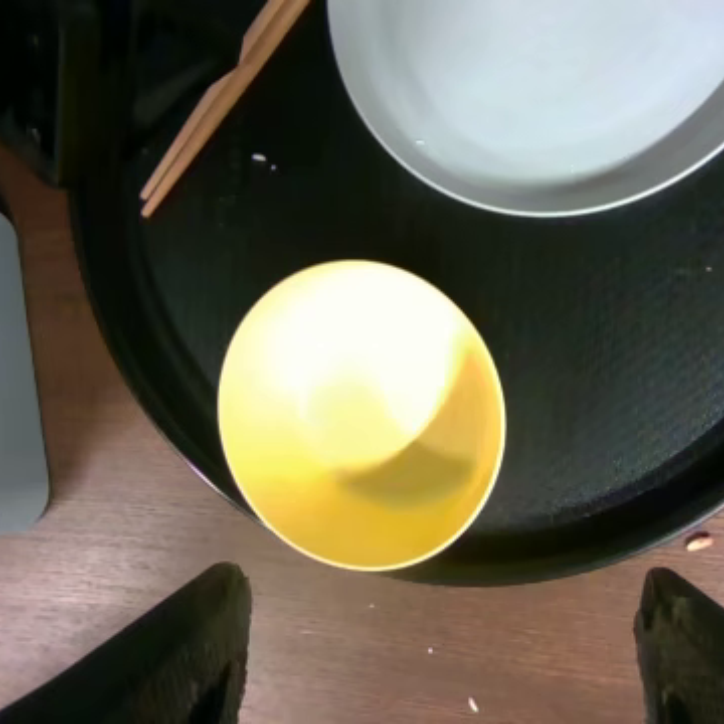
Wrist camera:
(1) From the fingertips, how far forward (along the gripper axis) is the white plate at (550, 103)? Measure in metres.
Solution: 0.215 metres ahead.
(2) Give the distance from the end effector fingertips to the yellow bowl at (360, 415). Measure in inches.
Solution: My estimate: 7.7 inches.
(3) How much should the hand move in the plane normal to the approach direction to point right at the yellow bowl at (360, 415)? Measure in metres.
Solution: Go 0.035 metres left and 0.070 metres down.
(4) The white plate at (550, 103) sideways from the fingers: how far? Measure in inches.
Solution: Around 1.7 inches right.
